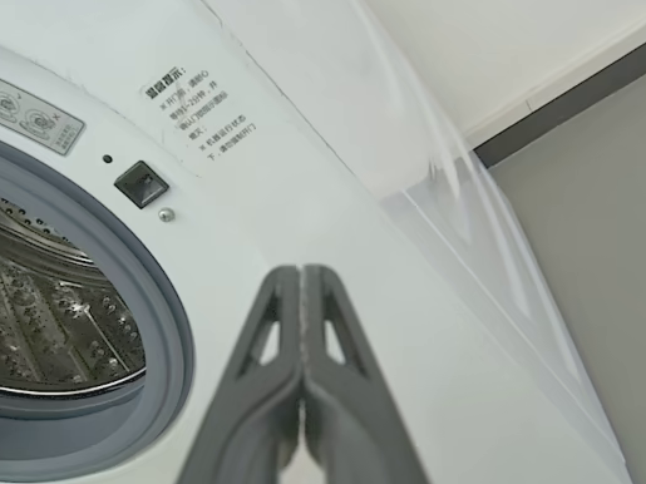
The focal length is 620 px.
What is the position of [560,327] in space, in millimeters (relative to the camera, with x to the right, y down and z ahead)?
(252, 92, 673)

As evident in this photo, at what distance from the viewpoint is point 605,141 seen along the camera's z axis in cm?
88.3

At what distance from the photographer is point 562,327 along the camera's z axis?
2.272ft

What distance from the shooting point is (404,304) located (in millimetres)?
366

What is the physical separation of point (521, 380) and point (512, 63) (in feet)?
2.058

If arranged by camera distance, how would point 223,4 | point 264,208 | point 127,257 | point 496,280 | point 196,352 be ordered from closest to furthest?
1. point 223,4
2. point 264,208
3. point 127,257
4. point 196,352
5. point 496,280

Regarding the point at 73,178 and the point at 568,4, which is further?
the point at 568,4

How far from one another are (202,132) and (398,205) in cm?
12.2

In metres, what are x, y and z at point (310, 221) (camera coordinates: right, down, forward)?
(-0.007, -0.011, 0.330)

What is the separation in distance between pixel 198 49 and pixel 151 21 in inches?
0.91

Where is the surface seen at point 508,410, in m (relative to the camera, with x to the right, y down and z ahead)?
(0.126, 0.115, 0.427)

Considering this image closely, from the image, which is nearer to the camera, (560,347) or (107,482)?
(107,482)

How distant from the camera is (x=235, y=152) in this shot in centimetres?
30.5

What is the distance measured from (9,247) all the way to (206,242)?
0.584m

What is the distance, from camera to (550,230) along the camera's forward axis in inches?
32.99

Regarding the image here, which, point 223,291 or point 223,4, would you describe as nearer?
point 223,4

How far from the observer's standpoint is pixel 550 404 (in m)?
0.428

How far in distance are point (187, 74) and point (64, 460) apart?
14.62 inches

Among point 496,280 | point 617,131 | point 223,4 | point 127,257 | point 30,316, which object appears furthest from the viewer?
point 617,131

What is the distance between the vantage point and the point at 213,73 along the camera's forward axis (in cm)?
28.0

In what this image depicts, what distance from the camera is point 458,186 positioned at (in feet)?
1.952

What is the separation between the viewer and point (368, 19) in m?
0.699

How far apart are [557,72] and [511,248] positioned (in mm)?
385
